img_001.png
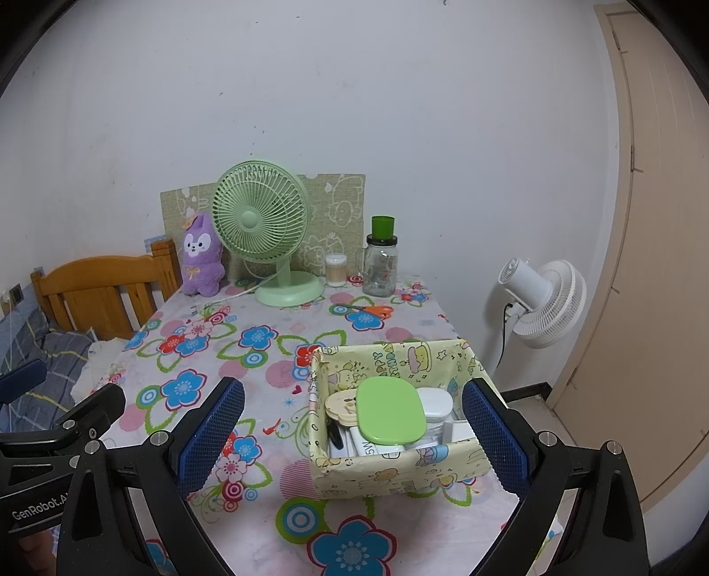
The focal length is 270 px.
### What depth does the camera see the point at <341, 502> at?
235 mm

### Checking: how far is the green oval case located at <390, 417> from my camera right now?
261 mm

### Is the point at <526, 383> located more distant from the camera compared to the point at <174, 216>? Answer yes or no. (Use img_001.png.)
yes

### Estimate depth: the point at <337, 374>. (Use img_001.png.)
334 mm

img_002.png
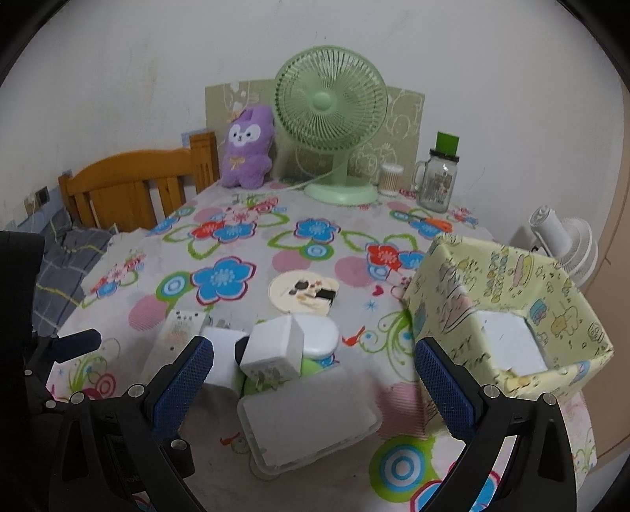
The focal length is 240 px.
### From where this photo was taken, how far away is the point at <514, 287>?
212 mm

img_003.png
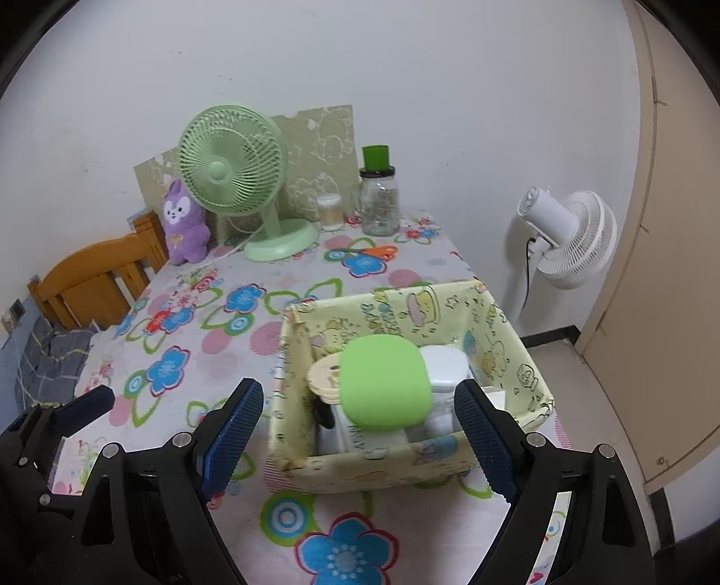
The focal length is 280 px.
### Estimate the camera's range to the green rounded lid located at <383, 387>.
211 mm

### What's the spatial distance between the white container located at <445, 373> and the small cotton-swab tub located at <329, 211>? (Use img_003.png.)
472 mm

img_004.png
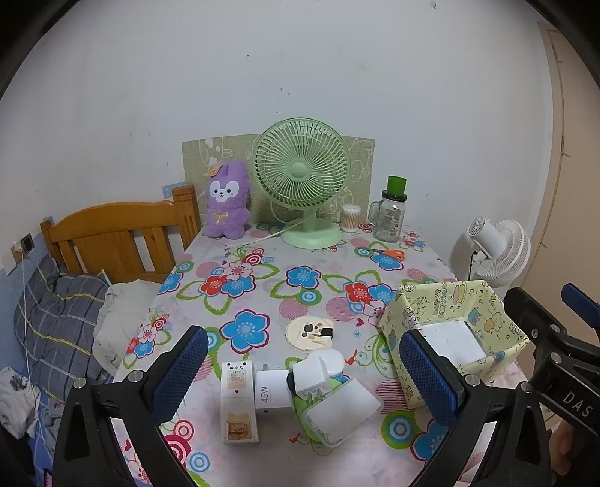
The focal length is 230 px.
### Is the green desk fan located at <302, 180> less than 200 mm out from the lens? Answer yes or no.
no

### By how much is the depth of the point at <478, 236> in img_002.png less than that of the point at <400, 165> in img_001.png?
222 mm

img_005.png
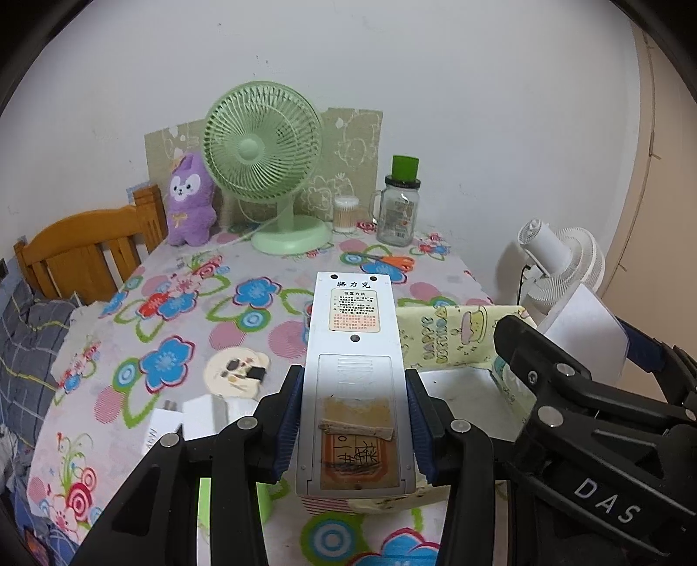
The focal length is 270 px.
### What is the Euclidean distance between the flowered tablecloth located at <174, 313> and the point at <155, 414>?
197 mm

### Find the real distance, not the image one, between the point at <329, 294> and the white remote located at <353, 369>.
47 mm

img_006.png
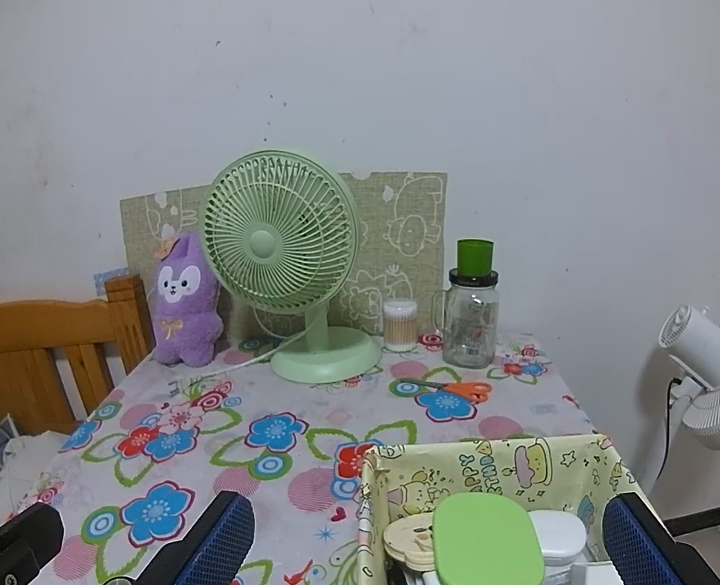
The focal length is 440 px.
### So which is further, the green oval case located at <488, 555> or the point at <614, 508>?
the green oval case located at <488, 555>

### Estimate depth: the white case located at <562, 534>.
249 mm

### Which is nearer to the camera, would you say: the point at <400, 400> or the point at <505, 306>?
the point at <400, 400>

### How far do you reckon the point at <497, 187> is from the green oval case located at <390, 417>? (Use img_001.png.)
750 mm

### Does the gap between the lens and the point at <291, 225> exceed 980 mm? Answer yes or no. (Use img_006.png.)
no

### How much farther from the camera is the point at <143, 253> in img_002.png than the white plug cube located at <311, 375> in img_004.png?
84 mm

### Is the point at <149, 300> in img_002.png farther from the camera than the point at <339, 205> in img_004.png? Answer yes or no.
no

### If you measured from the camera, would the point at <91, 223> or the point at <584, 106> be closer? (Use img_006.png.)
the point at <584, 106>

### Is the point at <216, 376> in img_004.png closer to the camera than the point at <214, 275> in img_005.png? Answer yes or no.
yes

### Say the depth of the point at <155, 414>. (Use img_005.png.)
201 mm

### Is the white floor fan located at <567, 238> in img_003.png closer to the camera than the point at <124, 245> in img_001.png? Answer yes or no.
yes

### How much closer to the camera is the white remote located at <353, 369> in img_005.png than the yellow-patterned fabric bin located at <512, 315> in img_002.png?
123 mm

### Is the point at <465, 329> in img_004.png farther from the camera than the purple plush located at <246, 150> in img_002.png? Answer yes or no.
no

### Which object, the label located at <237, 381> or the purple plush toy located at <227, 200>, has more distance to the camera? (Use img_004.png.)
the purple plush toy

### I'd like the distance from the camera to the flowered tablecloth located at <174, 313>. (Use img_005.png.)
354 mm

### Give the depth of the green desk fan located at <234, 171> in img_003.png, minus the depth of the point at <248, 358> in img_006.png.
-332 mm

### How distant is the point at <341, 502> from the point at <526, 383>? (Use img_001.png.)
1325 mm

